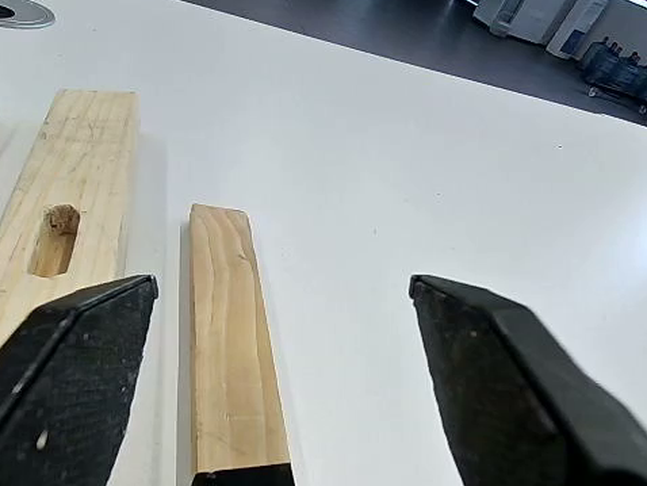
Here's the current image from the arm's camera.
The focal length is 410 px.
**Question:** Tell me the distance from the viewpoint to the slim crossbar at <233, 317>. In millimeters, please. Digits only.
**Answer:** 136

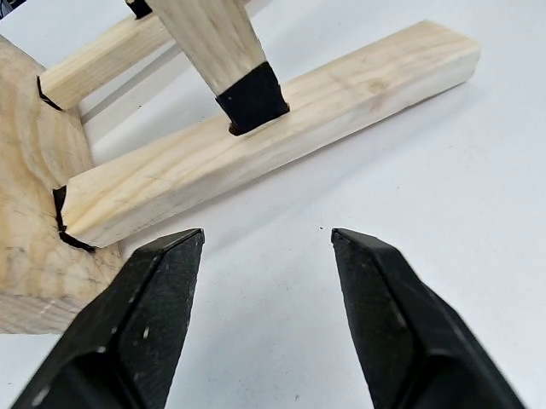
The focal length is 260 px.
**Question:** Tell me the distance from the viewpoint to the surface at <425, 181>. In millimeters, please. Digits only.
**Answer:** 130

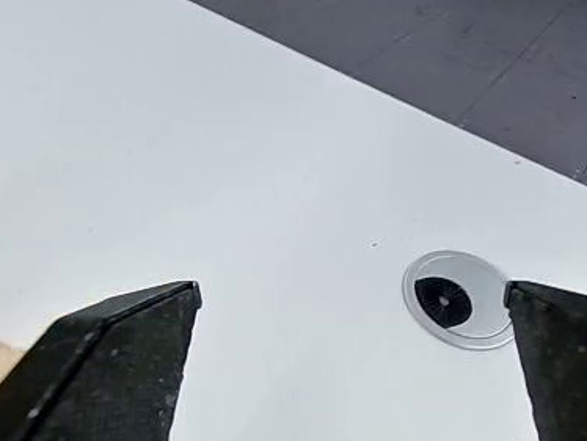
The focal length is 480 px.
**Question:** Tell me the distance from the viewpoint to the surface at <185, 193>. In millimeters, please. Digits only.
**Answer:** 257

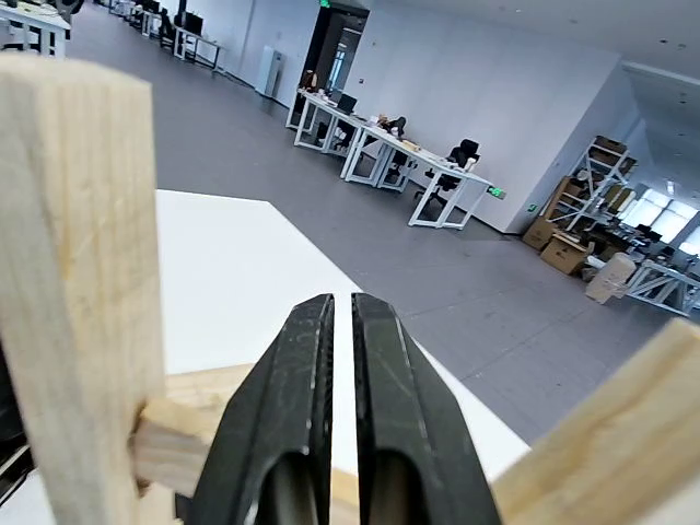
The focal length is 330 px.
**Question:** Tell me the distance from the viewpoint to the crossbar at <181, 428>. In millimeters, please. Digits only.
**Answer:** 100

